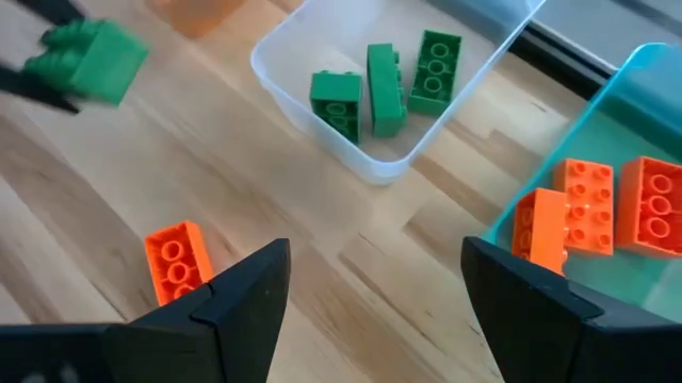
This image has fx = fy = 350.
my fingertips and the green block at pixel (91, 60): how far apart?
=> about 17.5 cm
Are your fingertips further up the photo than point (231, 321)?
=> yes
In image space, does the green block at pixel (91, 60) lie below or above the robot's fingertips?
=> above
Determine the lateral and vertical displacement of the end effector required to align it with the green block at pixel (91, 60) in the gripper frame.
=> 13.9 cm left, then 5.8 cm up
